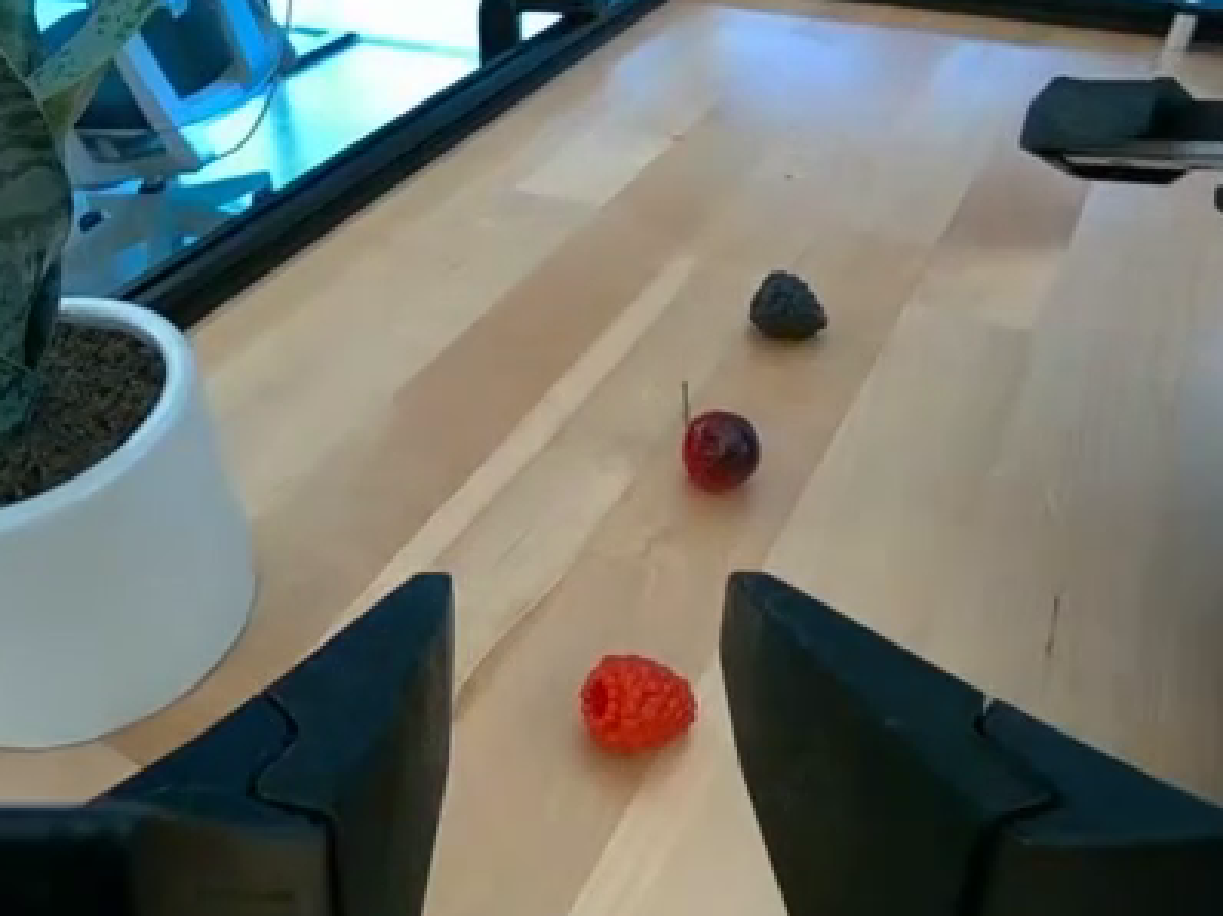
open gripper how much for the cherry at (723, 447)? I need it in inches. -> 0.9 inches.
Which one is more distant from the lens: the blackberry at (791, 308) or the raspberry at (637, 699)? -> The blackberry.
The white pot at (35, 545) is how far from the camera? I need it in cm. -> 20.6 centimeters.
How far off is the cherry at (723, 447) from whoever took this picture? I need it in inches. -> 11.6 inches.
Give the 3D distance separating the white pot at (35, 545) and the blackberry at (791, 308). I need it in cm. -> 25.8 centimeters.
